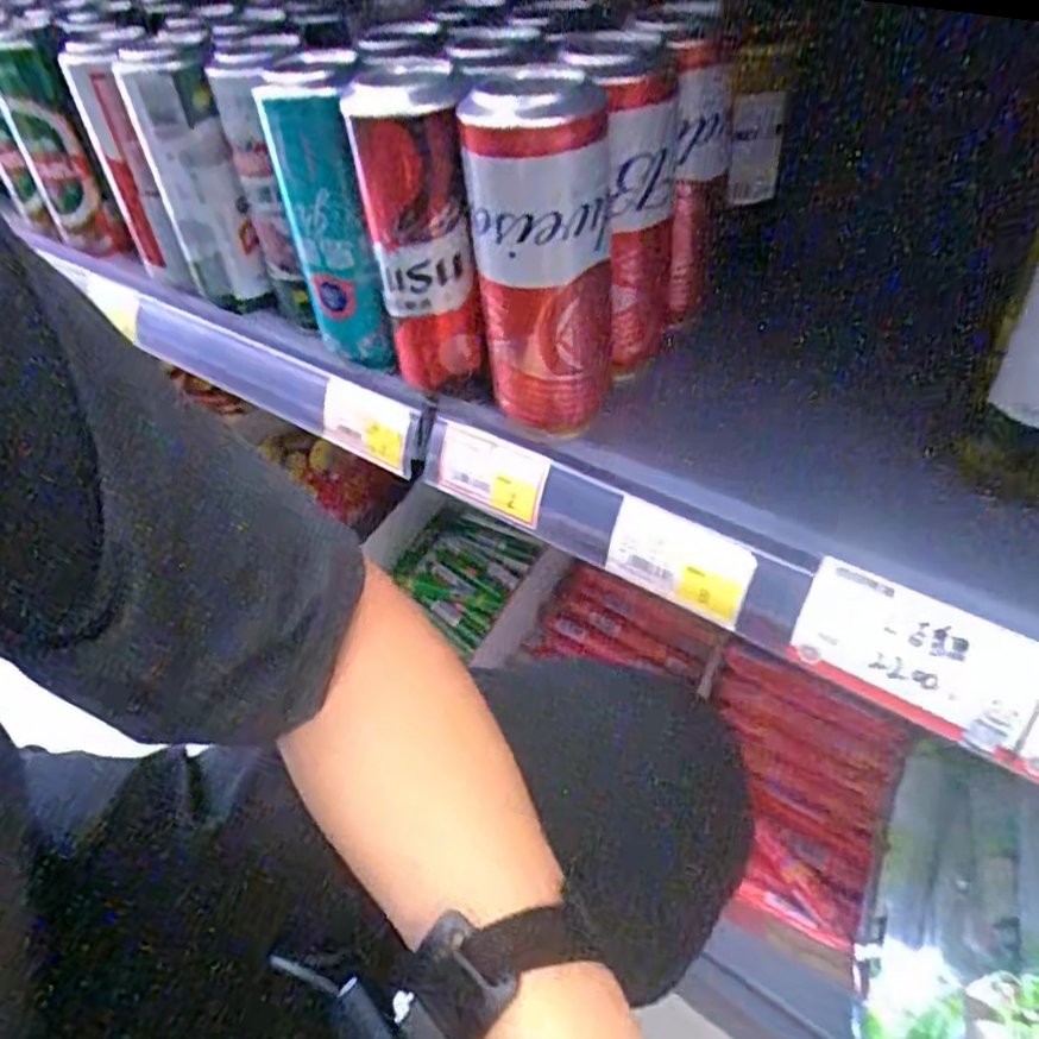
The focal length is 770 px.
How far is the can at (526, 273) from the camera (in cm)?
35.2
